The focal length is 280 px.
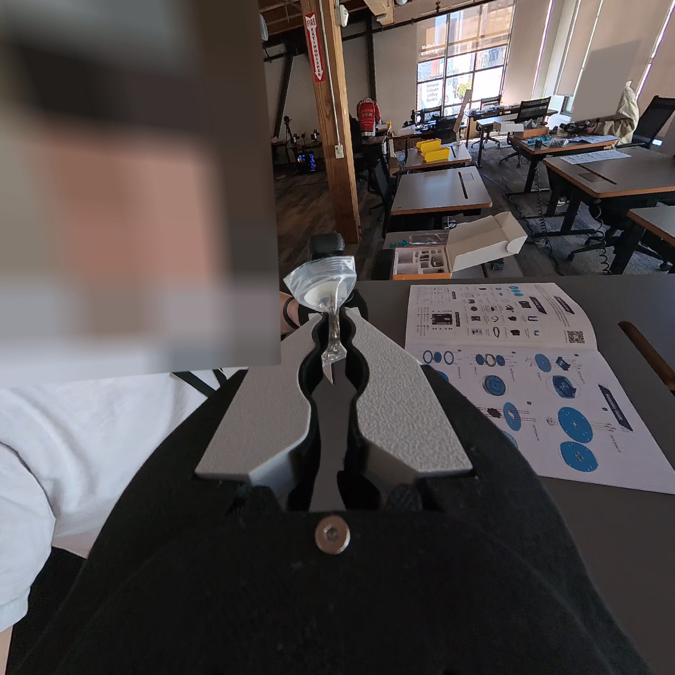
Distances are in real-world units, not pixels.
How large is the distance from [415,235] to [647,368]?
1.76 metres

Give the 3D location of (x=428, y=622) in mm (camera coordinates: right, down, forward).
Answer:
(13, 41, 41)

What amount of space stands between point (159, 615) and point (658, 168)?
136.55 inches

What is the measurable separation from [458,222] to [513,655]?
12.462 ft

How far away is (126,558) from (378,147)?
442.3cm

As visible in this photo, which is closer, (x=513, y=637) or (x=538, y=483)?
(x=513, y=637)

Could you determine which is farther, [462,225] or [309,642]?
[462,225]

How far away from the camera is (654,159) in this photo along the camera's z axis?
2.31 meters

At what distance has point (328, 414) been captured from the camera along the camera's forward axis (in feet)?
1.39

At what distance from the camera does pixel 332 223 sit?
4.61 meters

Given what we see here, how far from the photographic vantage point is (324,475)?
35.4cm

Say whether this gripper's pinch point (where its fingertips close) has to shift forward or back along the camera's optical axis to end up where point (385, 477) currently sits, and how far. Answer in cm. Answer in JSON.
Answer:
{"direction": "back", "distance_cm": 8.4}

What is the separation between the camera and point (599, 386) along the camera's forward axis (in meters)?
0.39

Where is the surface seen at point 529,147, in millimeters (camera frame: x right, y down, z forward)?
(2213, -2189, 3262)

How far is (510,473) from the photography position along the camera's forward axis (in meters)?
0.06

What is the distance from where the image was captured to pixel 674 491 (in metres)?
0.29

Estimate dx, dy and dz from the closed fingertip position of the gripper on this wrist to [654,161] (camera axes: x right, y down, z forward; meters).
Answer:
(2.535, -1.395, 2.108)

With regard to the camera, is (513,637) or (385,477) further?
(385,477)

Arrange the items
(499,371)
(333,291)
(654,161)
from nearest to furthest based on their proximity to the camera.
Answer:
(333,291), (499,371), (654,161)

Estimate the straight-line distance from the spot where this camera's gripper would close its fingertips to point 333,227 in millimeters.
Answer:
4589

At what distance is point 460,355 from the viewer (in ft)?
1.53

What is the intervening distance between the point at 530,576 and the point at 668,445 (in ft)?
1.46

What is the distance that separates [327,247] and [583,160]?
136.69 inches

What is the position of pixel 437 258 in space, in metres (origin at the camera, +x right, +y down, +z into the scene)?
(0.556, -0.438, 1.573)

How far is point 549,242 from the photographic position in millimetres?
3035

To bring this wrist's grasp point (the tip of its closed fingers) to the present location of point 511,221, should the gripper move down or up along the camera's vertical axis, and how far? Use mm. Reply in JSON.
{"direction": "up", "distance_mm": 565}

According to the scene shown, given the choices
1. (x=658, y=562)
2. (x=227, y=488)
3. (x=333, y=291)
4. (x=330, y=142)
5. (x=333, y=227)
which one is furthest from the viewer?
(x=333, y=227)
